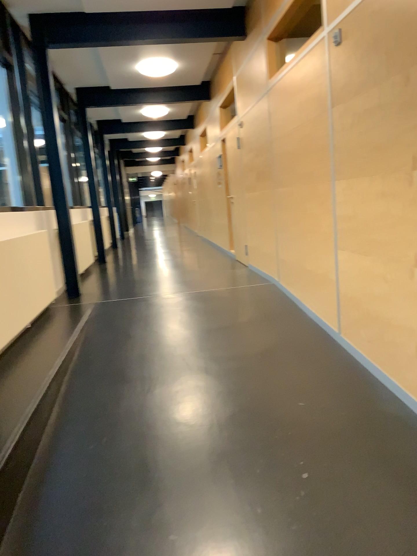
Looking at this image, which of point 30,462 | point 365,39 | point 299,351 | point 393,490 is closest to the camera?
point 393,490

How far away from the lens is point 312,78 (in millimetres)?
3486

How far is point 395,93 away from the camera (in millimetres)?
2432

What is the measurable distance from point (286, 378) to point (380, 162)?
146 cm

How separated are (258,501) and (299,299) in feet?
8.22

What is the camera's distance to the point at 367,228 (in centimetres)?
286

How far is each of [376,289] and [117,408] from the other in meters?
1.75

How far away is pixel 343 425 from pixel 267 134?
3266 mm

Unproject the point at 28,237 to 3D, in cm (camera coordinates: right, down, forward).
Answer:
(-151, -30, 387)

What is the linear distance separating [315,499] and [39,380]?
1776 millimetres

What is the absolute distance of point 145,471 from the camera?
2.21 m

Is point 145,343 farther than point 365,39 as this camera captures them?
Yes

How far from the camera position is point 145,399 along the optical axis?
114 inches

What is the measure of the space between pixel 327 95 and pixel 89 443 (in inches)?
103

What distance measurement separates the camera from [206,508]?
195 centimetres

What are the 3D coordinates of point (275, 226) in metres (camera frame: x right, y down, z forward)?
(0.70, -0.47, 4.70)

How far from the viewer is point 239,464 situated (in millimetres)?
2207

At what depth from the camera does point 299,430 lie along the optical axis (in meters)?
2.45

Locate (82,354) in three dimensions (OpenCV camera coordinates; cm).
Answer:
(-99, 65, 366)

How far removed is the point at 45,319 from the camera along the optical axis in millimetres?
4273

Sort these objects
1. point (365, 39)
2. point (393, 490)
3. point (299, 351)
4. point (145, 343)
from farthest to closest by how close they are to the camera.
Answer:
point (145, 343)
point (299, 351)
point (365, 39)
point (393, 490)

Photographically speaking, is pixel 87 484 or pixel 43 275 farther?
pixel 43 275
